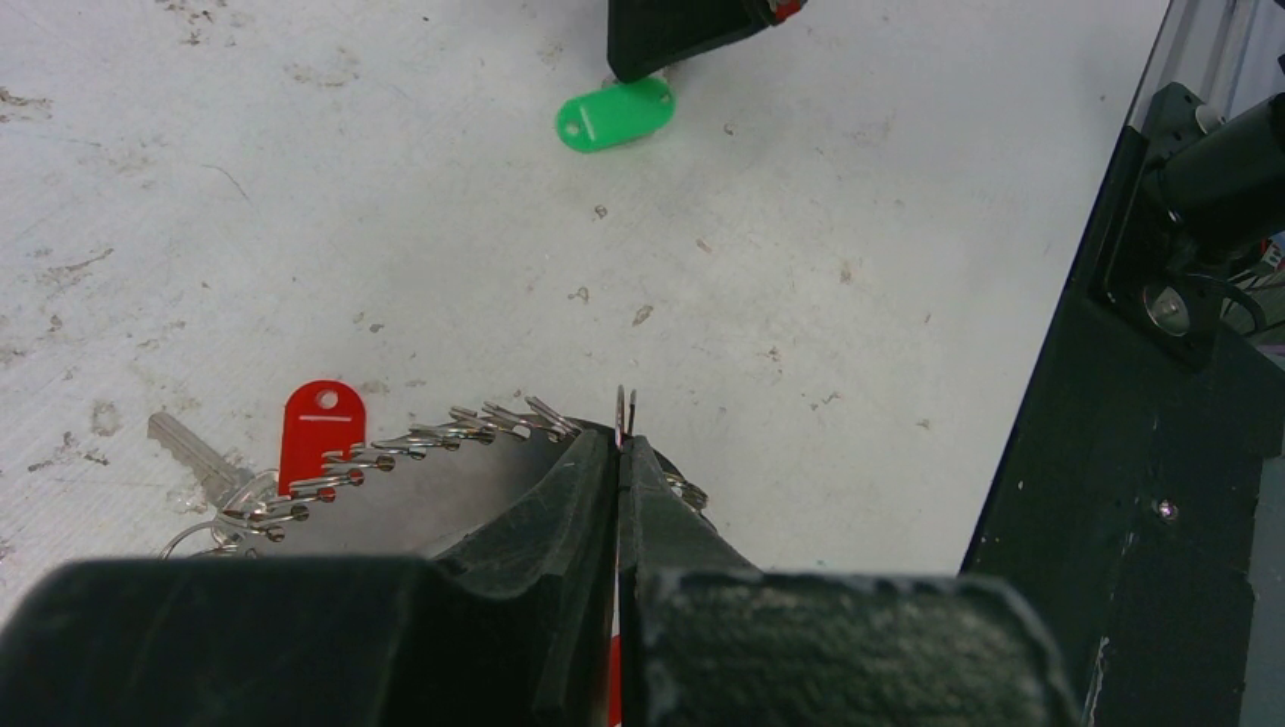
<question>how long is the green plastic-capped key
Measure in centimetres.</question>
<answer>It comes to about 4.9cm.</answer>
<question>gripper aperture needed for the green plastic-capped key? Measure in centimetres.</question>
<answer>Somewhere near 2.1cm.</answer>
